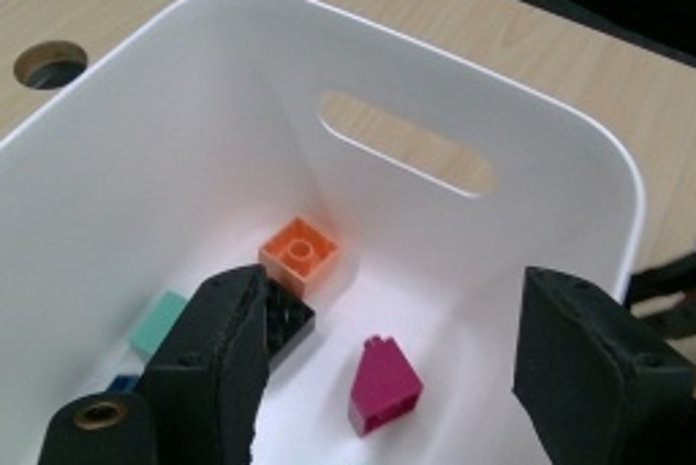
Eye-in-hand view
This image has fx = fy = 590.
**If I drew a straight line from the white bin at pixel <126, 197> to the red plastic building brick at pixel <387, 384>, how long would it be? Tell me briefly.**
Estimated: 14.0 centimeters.

**What's the grasp width for the red plastic building brick at pixel <387, 384>? Answer in a sentence.**
I'd put it at 3.0 centimeters.

